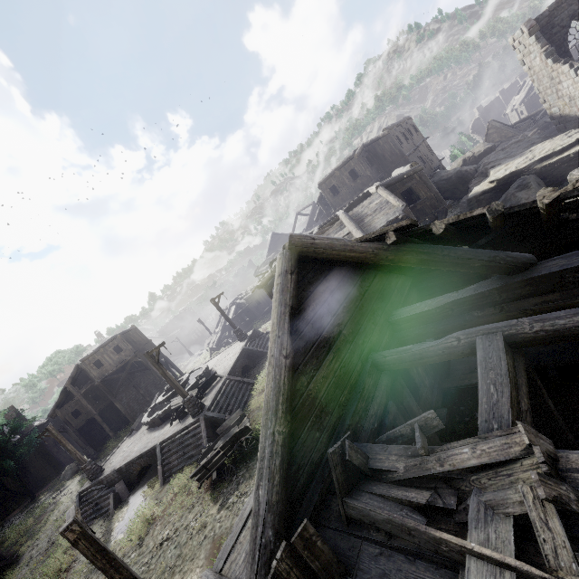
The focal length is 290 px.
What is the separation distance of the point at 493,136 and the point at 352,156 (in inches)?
1112

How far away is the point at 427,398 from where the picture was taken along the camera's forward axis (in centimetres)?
805

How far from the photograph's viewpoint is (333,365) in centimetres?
569

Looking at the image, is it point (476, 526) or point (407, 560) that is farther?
point (407, 560)

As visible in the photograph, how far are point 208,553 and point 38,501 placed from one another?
34.2 metres

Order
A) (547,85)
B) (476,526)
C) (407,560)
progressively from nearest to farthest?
(476,526) → (407,560) → (547,85)

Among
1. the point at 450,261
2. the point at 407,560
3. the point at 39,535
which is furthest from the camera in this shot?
the point at 39,535

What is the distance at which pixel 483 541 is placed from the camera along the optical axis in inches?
106

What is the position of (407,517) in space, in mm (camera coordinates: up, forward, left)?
(-2543, 3223, -1314)

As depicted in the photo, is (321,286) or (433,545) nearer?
(433,545)

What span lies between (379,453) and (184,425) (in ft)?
51.8

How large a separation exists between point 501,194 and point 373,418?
1816cm

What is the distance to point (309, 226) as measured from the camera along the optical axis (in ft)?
138

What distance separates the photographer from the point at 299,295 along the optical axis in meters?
5.80

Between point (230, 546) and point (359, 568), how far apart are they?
118 inches

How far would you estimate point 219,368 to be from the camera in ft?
77.5

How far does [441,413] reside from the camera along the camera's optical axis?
791cm

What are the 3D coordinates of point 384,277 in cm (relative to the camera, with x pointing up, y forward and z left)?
(34, 811, -267)

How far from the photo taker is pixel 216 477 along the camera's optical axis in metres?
12.6

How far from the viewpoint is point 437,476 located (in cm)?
348

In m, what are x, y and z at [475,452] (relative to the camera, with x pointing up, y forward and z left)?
(-1.80, 3.20, -2.05)

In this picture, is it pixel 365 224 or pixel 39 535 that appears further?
pixel 39 535

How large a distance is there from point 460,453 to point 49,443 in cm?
5106
